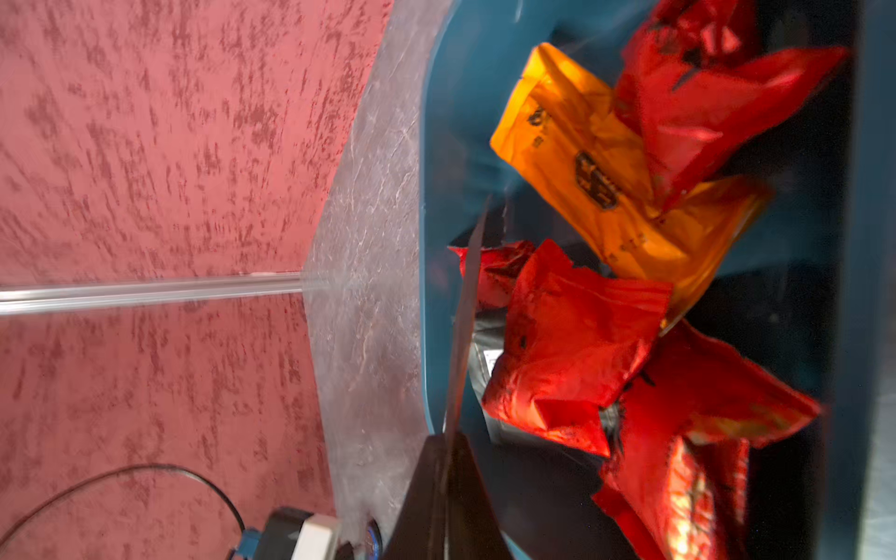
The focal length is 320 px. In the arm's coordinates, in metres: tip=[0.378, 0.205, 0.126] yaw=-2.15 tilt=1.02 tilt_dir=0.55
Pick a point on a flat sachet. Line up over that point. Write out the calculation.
Flat sachet: at (493, 286)
Where the gripper would land: (536, 413)
Gap right in the image ~ -0.042 m
Gap up in the image ~ 0.039 m
Image right, in the arm's axes = (cos(yaw), sin(yaw)) = (cos(-2.15), sin(-2.15)) = (-0.547, -0.837)
Image up, in the arm's axes = (-sin(yaw), cos(yaw)) = (0.837, -0.547)
Move = gap right * image right + gap up * image up = -0.042 * (-0.547, -0.837) + 0.039 * (0.837, -0.547) = (0.056, 0.014) m
Target = tip + move = (0.378, 0.205) + (0.056, 0.014) = (0.434, 0.219) m
Length of the move = sqrt(0.056**2 + 0.014**2) = 0.058 m
Lined up before moving (within 0.02 m)? 0.058 >= 0.02, so no
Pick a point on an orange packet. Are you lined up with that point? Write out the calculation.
Orange packet: at (606, 179)
Where the gripper would land: (536, 413)
Gap right in the image ~ 0.000 m
Gap up in the image ~ 0.085 m
Image right, in the arm's axes = (cos(yaw), sin(yaw)) = (cos(-2.15), sin(-2.15)) = (-0.547, -0.837)
Image up, in the arm's axes = (-sin(yaw), cos(yaw)) = (0.837, -0.547)
Move = gap right * image right + gap up * image up = 0.000 * (-0.547, -0.837) + 0.085 * (0.837, -0.547) = (0.071, -0.046) m
Target = tip + move = (0.378, 0.205) + (0.071, -0.046) = (0.449, 0.159) m
Length of the move = sqrt(0.071**2 + (-0.046)**2) = 0.085 m
Lined up (within 0.02 m)? 0.085 >= 0.02, so no
